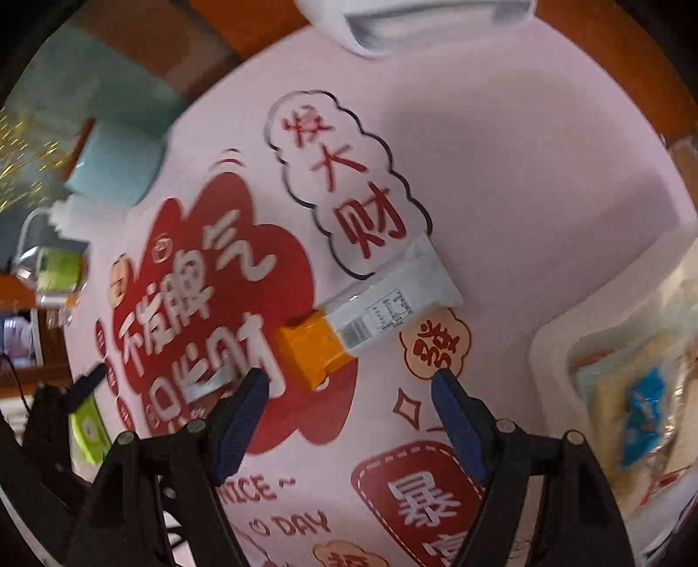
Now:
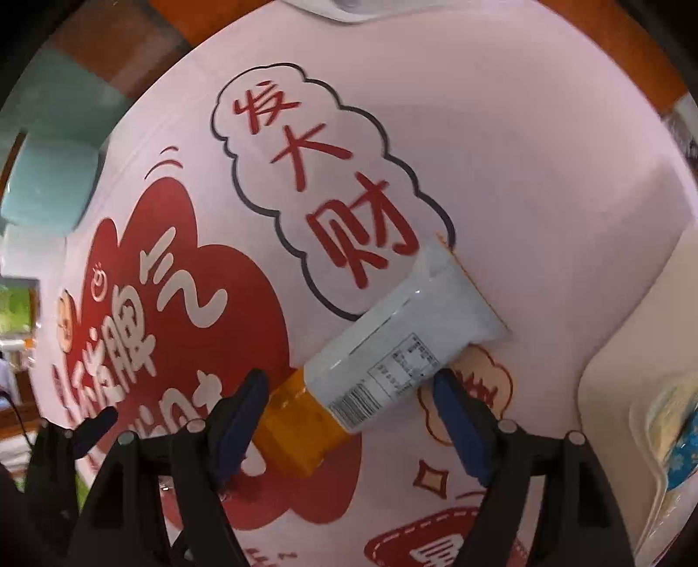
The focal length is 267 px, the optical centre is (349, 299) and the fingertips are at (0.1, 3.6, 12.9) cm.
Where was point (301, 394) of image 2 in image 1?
[317, 327]
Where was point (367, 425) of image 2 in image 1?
[363, 352]
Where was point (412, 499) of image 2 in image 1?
[391, 426]
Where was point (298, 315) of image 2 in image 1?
[323, 274]
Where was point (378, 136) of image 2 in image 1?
[386, 156]
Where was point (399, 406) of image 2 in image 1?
[385, 340]
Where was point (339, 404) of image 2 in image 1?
[344, 335]
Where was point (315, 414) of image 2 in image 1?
[326, 338]
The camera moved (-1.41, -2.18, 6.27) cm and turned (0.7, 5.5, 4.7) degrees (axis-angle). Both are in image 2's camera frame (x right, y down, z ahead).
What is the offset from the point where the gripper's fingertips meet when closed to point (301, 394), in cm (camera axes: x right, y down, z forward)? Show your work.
In image 1: (317, 327)
Lens distortion: too large to triangulate
Depth by eye ≈ 11.5 cm
Right of the camera ≈ -2.2 cm
Down from the camera ≈ 4.3 cm
From the fingertips = (right, down, depth) − fingertips = (-2.2, 4.3, 11.5) − (0.1, 3.6, 12.9) = (-2.3, 0.7, -1.4) cm
Is that point where the fingertips would close? maybe
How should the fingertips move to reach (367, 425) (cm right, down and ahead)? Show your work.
In image 1: (363, 352)
Lens distortion: too large to triangulate
Depth by eye ≈ 11.1 cm
Right of the camera ≈ 0.8 cm
Down from the camera ≈ 5.7 cm
From the fingertips = (right, down, depth) − fingertips = (0.8, 5.7, 11.1) − (0.1, 3.6, 12.9) = (0.7, 2.1, -1.8) cm
Is that point where the fingertips would close? maybe
